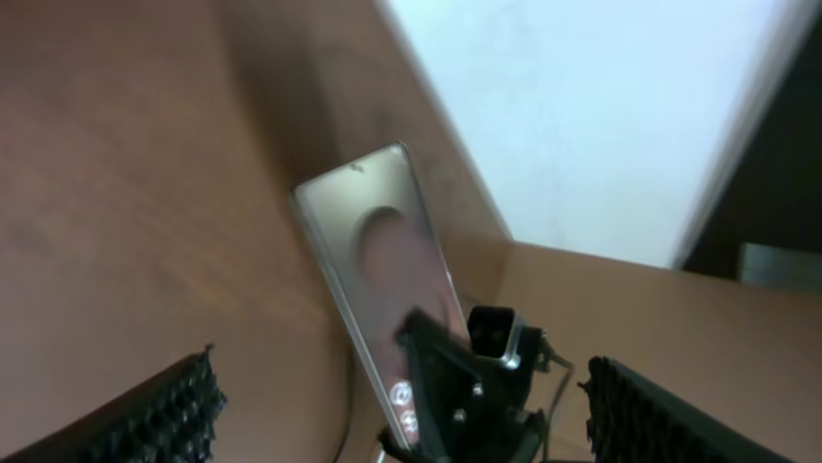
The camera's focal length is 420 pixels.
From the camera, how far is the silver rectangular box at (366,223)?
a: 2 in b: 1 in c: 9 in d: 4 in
c
